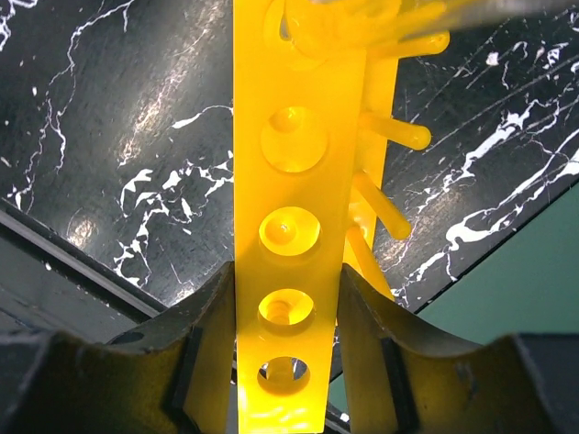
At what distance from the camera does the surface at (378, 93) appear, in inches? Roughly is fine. 7 inches.
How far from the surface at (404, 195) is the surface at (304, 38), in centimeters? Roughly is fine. 14 centimeters.
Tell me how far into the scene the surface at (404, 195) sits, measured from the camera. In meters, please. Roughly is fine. 0.22 meters.
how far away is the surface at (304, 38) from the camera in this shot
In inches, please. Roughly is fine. 4 inches.
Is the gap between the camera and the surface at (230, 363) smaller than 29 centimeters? Yes.
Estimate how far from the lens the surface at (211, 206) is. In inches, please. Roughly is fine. 9 inches.
